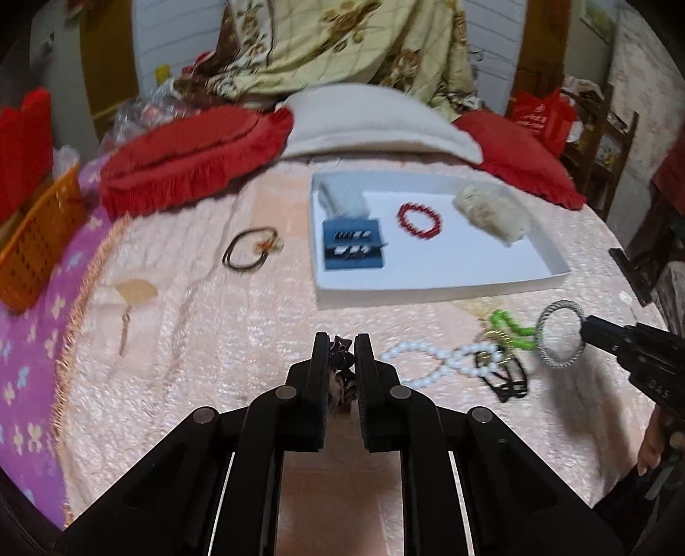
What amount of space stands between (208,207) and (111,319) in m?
0.21

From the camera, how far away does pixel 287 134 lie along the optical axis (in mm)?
394

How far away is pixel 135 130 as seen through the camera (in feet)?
1.75

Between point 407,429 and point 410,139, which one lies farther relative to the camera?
point 410,139

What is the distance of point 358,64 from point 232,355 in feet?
2.87

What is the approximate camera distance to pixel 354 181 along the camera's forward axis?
0.37 meters

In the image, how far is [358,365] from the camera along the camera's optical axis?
95 millimetres

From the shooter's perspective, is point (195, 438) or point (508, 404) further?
point (508, 404)

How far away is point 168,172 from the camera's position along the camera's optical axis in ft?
1.00

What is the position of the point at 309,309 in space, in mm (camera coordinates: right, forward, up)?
(-31, 247, -29)

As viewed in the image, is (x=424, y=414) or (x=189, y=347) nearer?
(x=424, y=414)

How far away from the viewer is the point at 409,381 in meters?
0.20

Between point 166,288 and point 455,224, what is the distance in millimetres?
374

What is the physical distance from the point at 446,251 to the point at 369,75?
0.81m

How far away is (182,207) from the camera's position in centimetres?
34.2

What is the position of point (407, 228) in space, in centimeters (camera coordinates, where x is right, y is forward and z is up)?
(8.1, 32.3, 6.2)

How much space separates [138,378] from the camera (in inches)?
7.11

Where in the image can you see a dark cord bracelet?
(250,254)
